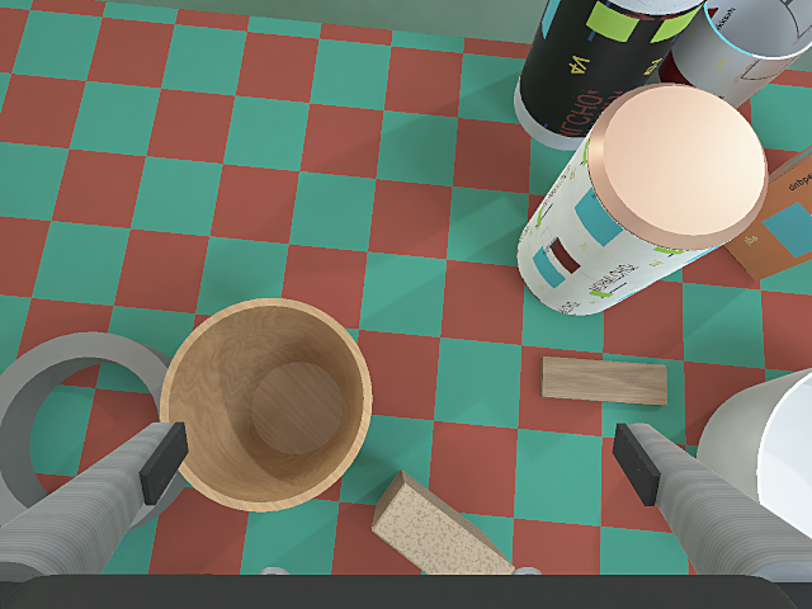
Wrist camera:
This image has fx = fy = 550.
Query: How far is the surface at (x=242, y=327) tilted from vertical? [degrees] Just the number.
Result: 8
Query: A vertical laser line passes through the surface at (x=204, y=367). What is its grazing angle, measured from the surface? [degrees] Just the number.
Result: 9
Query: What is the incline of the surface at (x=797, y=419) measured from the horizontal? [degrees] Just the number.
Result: 0
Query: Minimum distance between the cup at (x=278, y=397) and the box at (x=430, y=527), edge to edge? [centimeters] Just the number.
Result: 2
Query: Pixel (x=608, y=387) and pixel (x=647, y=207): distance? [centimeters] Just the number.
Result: 13
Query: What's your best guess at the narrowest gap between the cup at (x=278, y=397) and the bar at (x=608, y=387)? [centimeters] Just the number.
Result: 10
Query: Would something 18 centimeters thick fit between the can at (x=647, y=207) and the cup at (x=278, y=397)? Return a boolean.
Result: False
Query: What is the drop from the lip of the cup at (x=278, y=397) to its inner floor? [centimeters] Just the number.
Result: 7
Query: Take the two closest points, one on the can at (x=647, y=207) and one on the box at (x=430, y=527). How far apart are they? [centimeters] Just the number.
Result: 12
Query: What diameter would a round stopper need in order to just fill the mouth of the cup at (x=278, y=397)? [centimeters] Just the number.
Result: 8
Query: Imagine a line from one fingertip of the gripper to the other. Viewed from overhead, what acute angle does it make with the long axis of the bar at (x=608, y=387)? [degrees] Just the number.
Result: 4
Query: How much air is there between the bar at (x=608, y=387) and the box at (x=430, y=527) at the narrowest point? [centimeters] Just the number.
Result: 7
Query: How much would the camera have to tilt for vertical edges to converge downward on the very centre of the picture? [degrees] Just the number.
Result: 13
